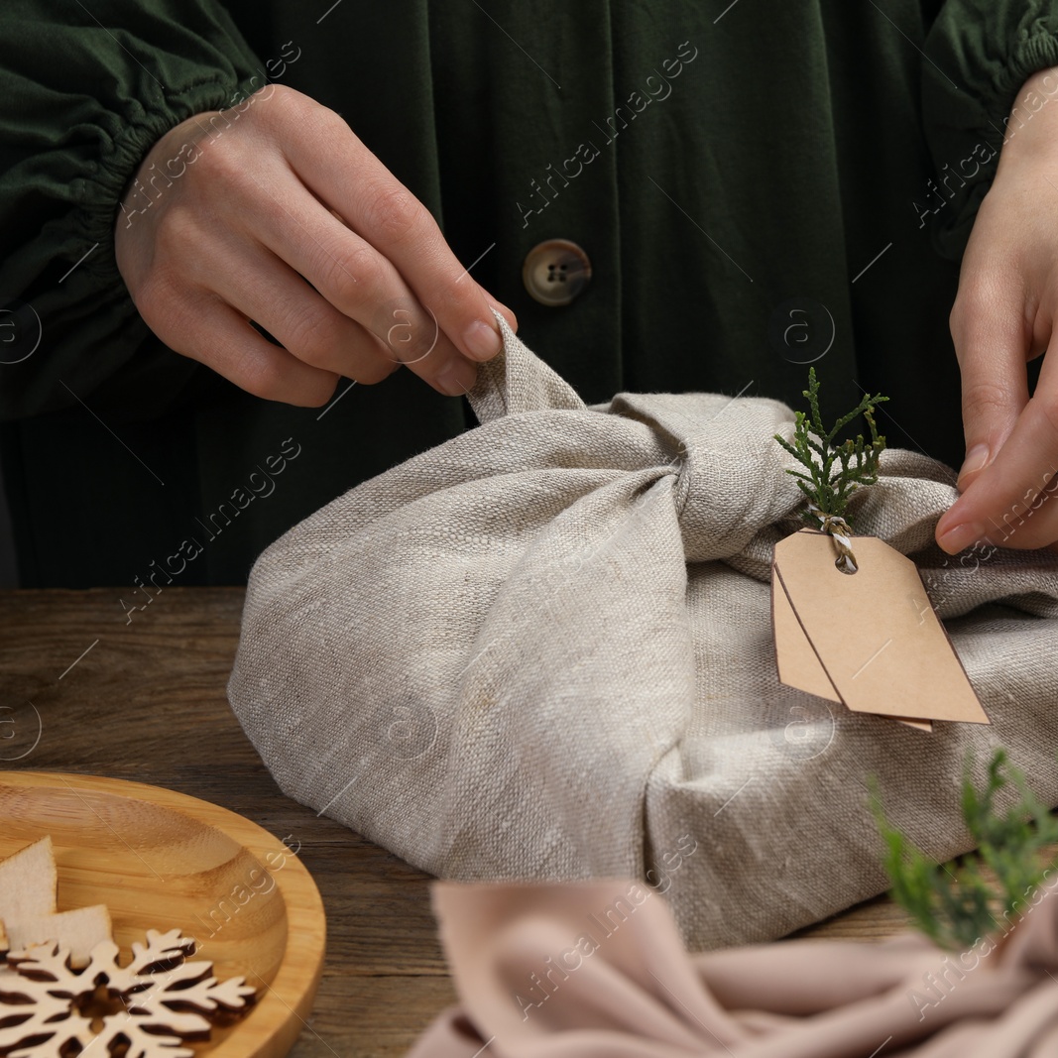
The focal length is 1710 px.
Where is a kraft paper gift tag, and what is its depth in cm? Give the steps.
Position in the image: (865, 634)
Opposite edges: (774, 552), (988, 722)
Size in pixels = √((988 - 774)² + (722 - 552)²) = 273 px
Physical size ≈ 8.1 cm
Distance = focal length · physical size / size in pixels = 1710 · 8.1 / 273 = 50.7 cm
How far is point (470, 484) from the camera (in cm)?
54.6
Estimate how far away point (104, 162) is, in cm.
63.4
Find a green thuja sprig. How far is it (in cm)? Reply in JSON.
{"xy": [1009, 843], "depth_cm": 36.0}
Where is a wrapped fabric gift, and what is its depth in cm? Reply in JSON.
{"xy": [649, 660], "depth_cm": 48.9}
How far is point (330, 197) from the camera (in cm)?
57.9
